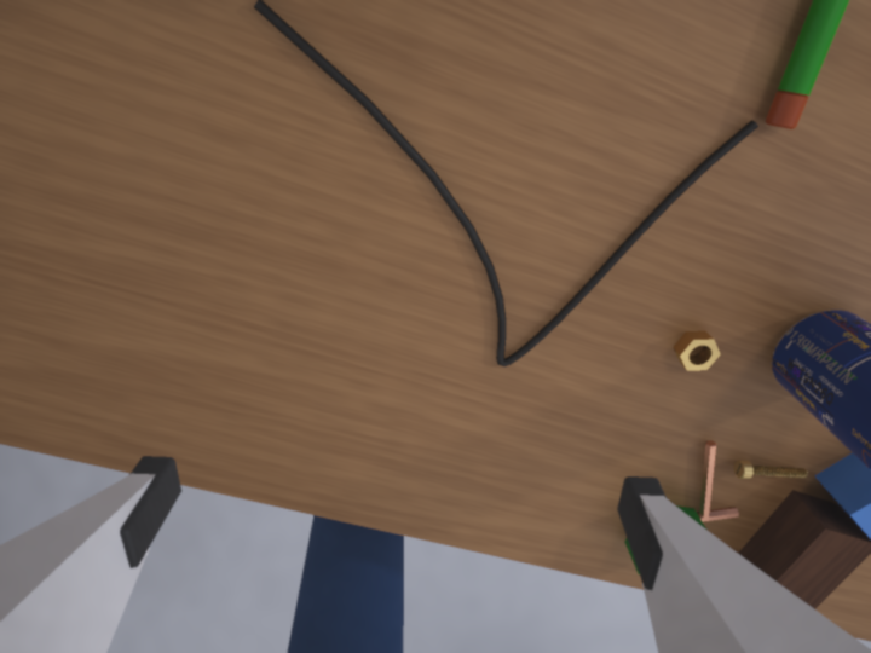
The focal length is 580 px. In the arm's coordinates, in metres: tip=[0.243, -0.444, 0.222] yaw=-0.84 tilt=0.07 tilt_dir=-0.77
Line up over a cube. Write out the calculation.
Cube: at (851, 489)
Going straight down, the gripper lands at: (404, 218)
Offset right in the picture ≈ 0.271 m
Offset up in the picture ≈ -0.156 m
Picture right, in the arm's axes = (cos(yaw), sin(yaw)) = (cos(-0.84), sin(-0.84)) = (0.667, -0.745)
Picture up, in the arm's axes = (-sin(yaw), cos(yaw)) = (0.745, 0.667)
Move = offset right · picture right + offset up · picture up = 0.271 · (0.667, -0.745) + (-0.156) · (0.745, 0.667) = (0.065, -0.306) m
Goal = tip + move = (0.243, -0.444) + (0.065, -0.306) = (0.308, -0.750) m
Distance to move = √(0.065² + (-0.306)²) = 0.313 m
Lined up to begin with (within 0.02 m)? 0.313 ≥ 0.02, so no
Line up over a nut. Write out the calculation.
Nut: at (699, 358)
Going straight down, the gripper lands at: (404, 218)
Offset right in the picture ≈ 0.164 m
Offset up in the picture ≈ -0.075 m
Picture right, in the arm's axes = (cos(yaw), sin(yaw)) = (cos(-0.84), sin(-0.84)) = (0.667, -0.745)
Picture up, in the arm's axes = (-sin(yaw), cos(yaw)) = (0.745, 0.667)
Move = offset right · picture right + offset up · picture up = 0.164 · (0.667, -0.745) + (-0.075) · (0.745, 0.667) = (0.054, -0.172) m
Goal = tip + move = (0.243, -0.444) + (0.054, -0.172) = (0.297, -0.616) m
Distance to move = √(0.054² + (-0.172)²) = 0.180 m
Lined up to begin with (within 0.02 m)? 0.180 ≥ 0.02, so no
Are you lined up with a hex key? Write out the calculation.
Hex key: at (707, 489)
Going straight down, the gripper lands at: (404, 218)
Offset right in the picture ≈ 0.191 m
Offset up in the picture ≈ -0.169 m
Picture right, in the arm's axes = (cos(yaw), sin(yaw)) = (cos(-0.84), sin(-0.84)) = (0.667, -0.745)
Picture up, in the arm's axes = (-sin(yaw), cos(yaw)) = (0.745, 0.667)
Move = offset right · picture right + offset up · picture up = 0.191 · (0.667, -0.745) + (-0.169) · (0.745, 0.667) = (0.001, -0.255) m
Goal = tip + move = (0.243, -0.444) + (0.001, -0.255) = (0.244, -0.699) m
Distance to move = √(0.001² + (-0.255)²) = 0.255 m
Lined up (within 0.02 m)? 0.255 ≥ 0.02, so no
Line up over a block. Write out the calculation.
Block: at (808, 547)
Going straight down, the gripper lands at: (404, 218)
Offset right in the picture ≈ 0.248 m
Offset up in the picture ≈ -0.190 m
Picture right, in the arm's axes = (cos(yaw), sin(yaw)) = (cos(-0.84), sin(-0.84)) = (0.667, -0.745)
Picture up, in the arm's axes = (-sin(yaw), cos(yaw)) = (0.745, 0.667)
Move = offset right · picture right + offset up · picture up = 0.248 · (0.667, -0.745) + (-0.190) · (0.745, 0.667) = (0.024, -0.311) m
Goal = tip + move = (0.243, -0.444) + (0.024, -0.311) = (0.267, -0.755) m
Distance to move = √(0.024² + (-0.311)²) = 0.312 m
Lined up to begin with (within 0.02 m)? 0.312 ≥ 0.02, so no
